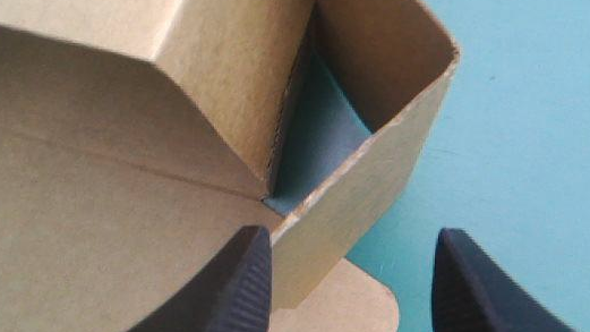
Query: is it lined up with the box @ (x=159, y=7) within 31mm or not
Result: No.
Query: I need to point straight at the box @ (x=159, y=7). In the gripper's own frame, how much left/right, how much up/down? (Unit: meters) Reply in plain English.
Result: The in-plane displacement from the gripper axis to the box @ (x=159, y=7) amounts to 0.052m to the left and 0.048m up.
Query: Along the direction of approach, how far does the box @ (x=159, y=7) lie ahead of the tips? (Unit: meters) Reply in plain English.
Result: The axial distance from the jaws to the box @ (x=159, y=7) is 0.052m.
